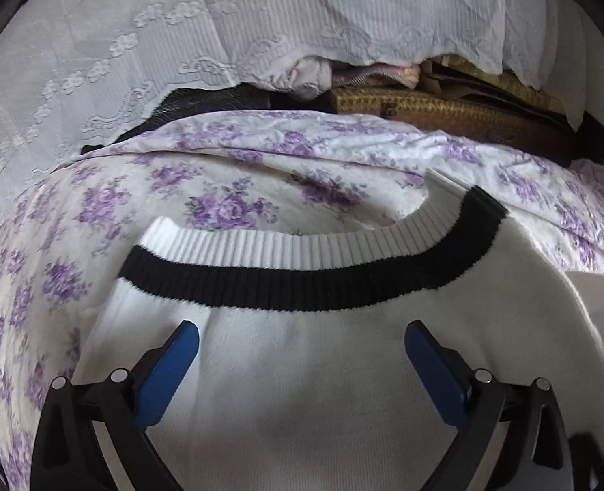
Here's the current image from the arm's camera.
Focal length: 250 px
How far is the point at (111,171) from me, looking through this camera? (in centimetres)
Depth: 23.7 cm.
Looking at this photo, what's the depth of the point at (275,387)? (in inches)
Depth: 4.3 in.
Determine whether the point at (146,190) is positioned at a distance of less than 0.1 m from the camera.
No
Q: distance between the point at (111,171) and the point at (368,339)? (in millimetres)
They're about 335 mm apart.
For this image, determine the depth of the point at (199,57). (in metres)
The point at (199,57) sits about 0.285 m away.
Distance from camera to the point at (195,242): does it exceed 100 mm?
Yes
